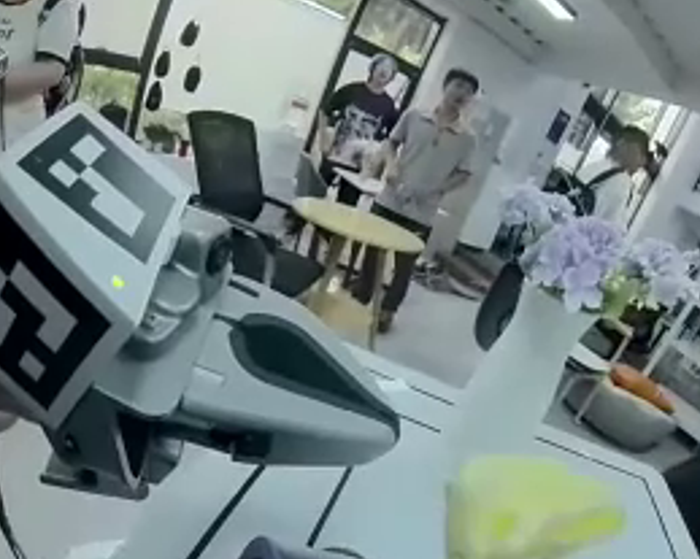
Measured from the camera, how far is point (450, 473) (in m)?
0.383

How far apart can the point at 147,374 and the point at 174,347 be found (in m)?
0.018

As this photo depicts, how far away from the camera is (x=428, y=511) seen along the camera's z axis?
35.9cm

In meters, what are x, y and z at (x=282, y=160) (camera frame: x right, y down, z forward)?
(-0.643, -1.096, 3.984)

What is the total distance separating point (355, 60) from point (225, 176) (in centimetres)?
304.6

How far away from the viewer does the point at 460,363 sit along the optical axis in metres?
2.550

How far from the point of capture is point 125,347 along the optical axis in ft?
0.484

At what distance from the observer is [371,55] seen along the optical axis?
4.202m

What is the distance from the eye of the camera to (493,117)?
4.244 m

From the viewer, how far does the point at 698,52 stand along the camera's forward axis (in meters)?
2.396

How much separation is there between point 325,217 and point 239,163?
508mm

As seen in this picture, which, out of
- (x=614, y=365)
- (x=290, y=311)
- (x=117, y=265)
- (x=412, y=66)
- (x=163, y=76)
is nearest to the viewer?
(x=117, y=265)

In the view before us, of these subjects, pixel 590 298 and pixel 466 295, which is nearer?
pixel 590 298

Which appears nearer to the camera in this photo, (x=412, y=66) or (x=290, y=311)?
(x=290, y=311)

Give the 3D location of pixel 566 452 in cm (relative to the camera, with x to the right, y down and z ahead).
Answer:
(30.4, 24.8, 49.4)

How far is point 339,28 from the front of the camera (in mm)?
3947

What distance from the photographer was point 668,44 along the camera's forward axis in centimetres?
261.4

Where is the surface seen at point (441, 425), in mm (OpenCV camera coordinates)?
(113, 189, 500)

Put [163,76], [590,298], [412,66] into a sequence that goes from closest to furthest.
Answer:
[590,298] < [163,76] < [412,66]

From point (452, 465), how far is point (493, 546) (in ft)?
1.103

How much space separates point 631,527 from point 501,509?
0.490 metres

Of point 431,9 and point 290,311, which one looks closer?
point 290,311

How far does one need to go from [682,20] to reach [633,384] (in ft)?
8.993
